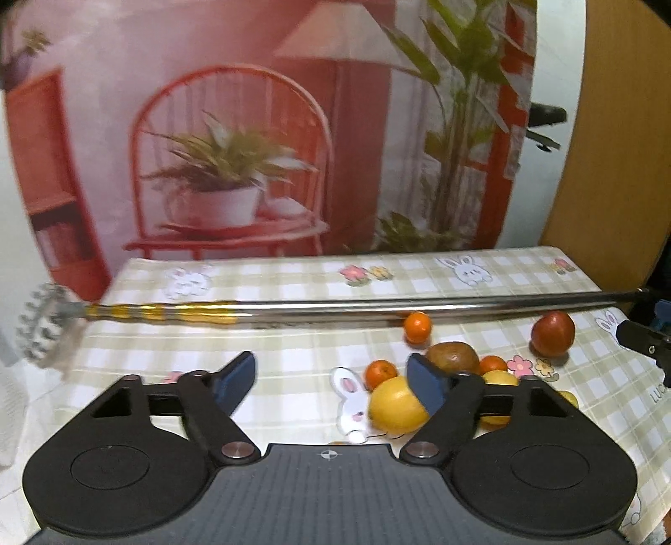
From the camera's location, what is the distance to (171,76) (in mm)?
425

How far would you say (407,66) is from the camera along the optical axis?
497 mm

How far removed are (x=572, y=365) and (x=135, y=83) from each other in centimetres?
85.5

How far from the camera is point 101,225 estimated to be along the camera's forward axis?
553 mm

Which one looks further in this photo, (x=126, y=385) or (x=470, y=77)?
(x=470, y=77)

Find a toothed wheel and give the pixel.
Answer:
[42,336]

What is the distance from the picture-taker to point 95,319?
1.197 ft

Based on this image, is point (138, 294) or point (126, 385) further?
point (138, 294)

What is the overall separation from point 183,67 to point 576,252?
2.994ft

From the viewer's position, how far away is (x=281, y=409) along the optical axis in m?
0.294

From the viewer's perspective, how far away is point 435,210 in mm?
715

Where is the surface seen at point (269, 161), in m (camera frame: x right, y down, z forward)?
(-0.116, -0.235, 0.576)

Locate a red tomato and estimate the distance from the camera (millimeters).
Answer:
(552, 333), 320 millimeters

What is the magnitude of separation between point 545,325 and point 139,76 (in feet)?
2.510

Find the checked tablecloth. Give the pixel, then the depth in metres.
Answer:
(294, 336), 0.375 metres

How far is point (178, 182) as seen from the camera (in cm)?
55.6

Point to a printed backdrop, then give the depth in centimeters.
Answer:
[235,147], 54.3 centimeters

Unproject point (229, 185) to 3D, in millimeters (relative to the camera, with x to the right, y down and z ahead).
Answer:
(-198, -192, 588)

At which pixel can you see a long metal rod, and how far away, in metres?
(378, 310), 0.387 metres

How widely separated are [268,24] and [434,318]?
562mm

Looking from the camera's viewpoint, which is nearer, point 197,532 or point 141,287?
point 197,532

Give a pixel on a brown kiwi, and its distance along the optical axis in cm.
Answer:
[453, 356], 28.2 cm

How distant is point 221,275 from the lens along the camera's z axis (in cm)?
47.0
